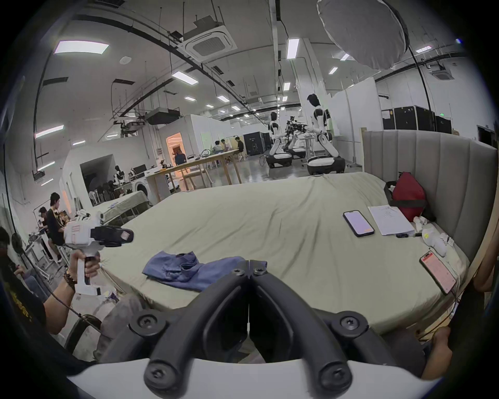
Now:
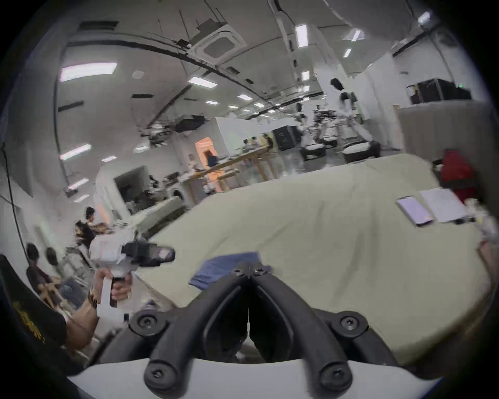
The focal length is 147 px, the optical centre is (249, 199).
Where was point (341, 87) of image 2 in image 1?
[318, 103]
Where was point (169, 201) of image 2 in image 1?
[133, 195]
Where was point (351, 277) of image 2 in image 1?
[293, 273]
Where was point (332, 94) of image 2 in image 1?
[307, 108]
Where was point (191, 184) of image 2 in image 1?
[156, 179]
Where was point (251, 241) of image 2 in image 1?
[209, 239]
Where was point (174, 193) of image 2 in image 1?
[138, 187]
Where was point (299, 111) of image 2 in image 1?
[273, 119]
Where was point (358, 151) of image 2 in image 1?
[322, 164]
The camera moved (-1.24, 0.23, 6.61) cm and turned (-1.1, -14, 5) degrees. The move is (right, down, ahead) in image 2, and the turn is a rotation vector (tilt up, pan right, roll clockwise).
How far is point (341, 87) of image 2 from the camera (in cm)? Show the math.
In image 1: (318, 103)
Lens distortion: too large to triangulate
Estimated depth ~ 163.8 cm
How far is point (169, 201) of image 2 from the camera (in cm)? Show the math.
In image 1: (133, 195)
Lens distortion: too large to triangulate
Estimated depth ~ 209.6 cm
